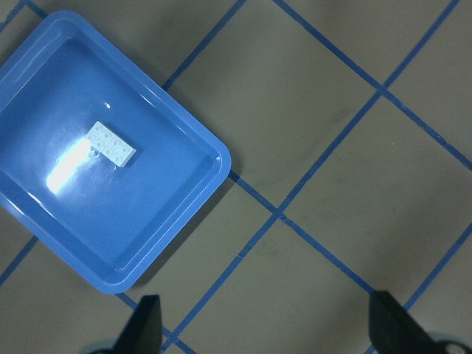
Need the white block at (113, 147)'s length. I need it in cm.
approximately 6.7 cm
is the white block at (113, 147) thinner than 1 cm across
no
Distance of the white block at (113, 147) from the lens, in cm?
approximately 48.0 cm
